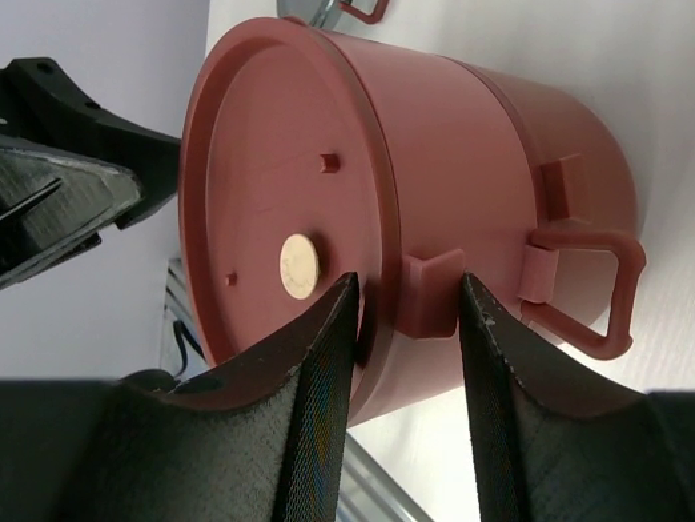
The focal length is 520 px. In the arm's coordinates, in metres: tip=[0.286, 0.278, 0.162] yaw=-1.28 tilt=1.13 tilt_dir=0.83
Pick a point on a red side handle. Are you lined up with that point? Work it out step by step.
Red side handle: at (582, 237)
Going straight down, the gripper lands at: (638, 256)
Offset right in the image ≈ 0.026 m, after correcting for the viewing angle (in raw pixels, the point is left of the landing spot)
Offset up in the image ≈ 0.012 m
Image right, in the arm's axes = (cos(yaw), sin(yaw)) = (cos(-1.28), sin(-1.28)) = (0.287, -0.958)
Image up, in the arm's axes = (-sin(yaw), cos(yaw)) = (0.958, 0.287)
Move = offset right × image right + offset up × image up = 0.026 × (0.287, -0.958) + 0.012 × (0.958, 0.287) = (0.019, -0.021) m
Target = tip + move = (0.286, 0.278) + (0.019, -0.021) = (0.305, 0.257) m
Distance to move = √(0.019² + (-0.021)²) = 0.028 m
Lined up (within 0.02 m)? 0.028 ≥ 0.02, so no
